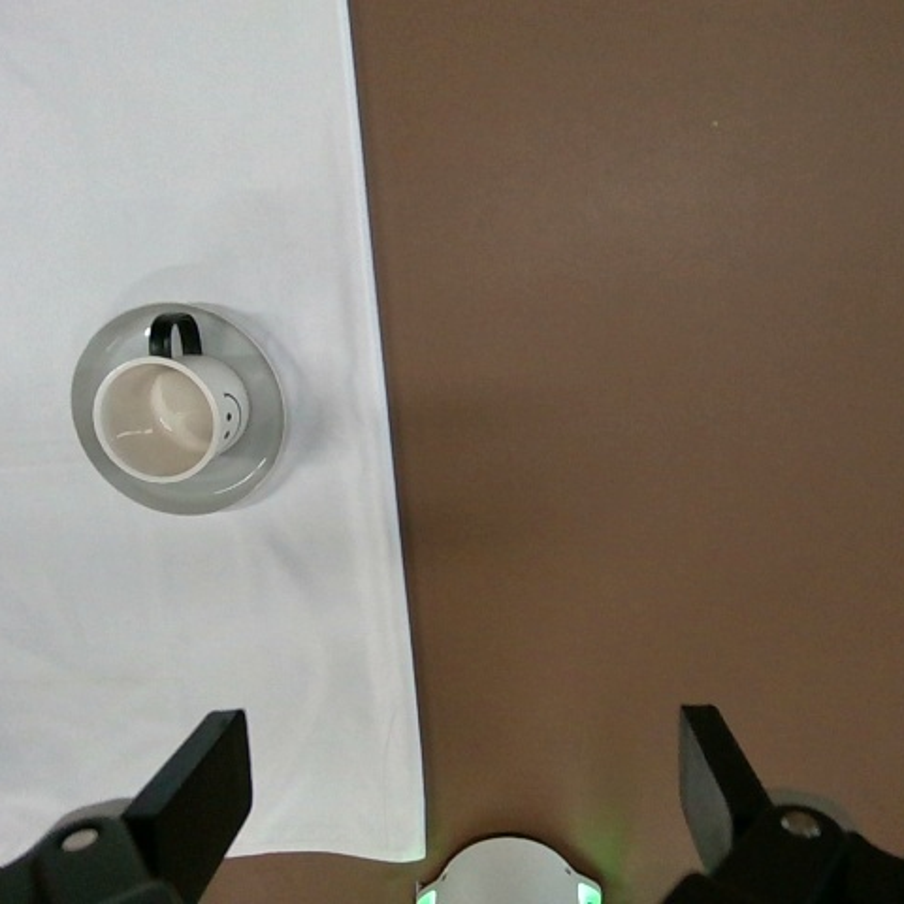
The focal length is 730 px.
1. How much distance separates the camera from the gray plate near (234, 475) (cm)? Answer in JSON.
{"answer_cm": 64.4}
2. Checking: how far is the gray plate near (234, 475) from the white mug near (172, 413) (cm)? Answer in JSON.
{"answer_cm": 7.4}
3. Tell me how wide the gray plate near (234, 475) is. (Unit: cm) Answer in JSON.
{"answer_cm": 18.4}
